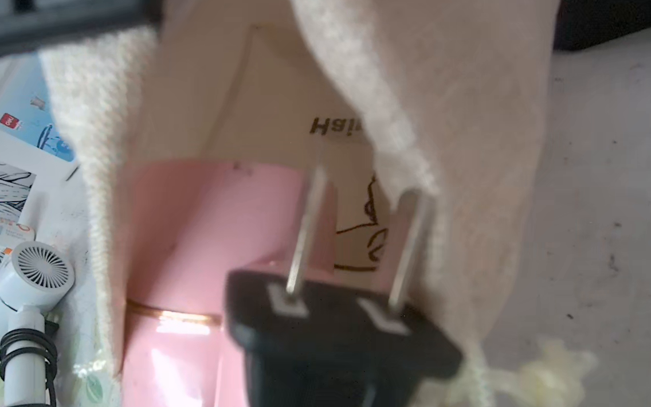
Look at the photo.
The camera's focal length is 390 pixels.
I want to know how far the point at column 21, row 285 is from the point at column 627, row 281. Measure in millimetres. Tell me briefly. -> Looks like 453 mm.
Does the camera see the point at column 627, row 281 from a shorter distance than the point at column 21, row 285? Write 1 for yes and 0 for no. -> 1
What's the range from the camera to the point at column 575, row 404, in millimetres? Tell me briefly. -> Close to 156 mm.
How far is the point at column 575, row 404 to the point at column 607, row 28, in millimetres? Answer in a sentence. -> They're about 158 mm apart.
Report the depth value at the point at column 43, row 152. Measure in millimetres. Tell me briefly. -> About 446 mm from the camera.
The point at column 607, row 28 is how far from the camera, in millimetres? Tell me briefly. -> About 209 mm.
is the point at column 597, row 24 nearer to camera compared to the point at column 347, row 29
Write 1 for yes and 0 for no. -> 0
